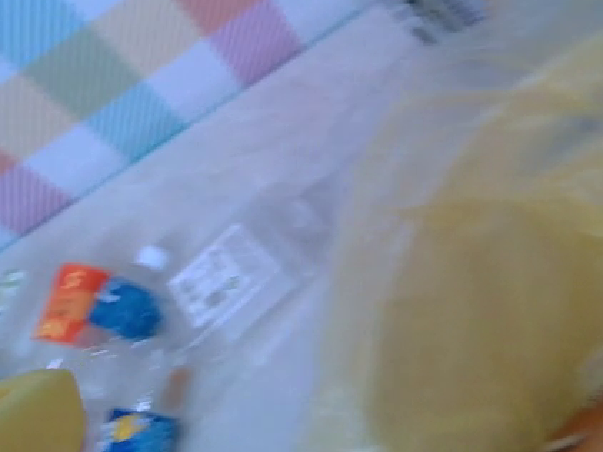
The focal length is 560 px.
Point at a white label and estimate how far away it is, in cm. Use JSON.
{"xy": [233, 266], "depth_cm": 49.6}
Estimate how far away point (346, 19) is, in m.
0.70
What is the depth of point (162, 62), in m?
0.64
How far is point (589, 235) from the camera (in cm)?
23.6
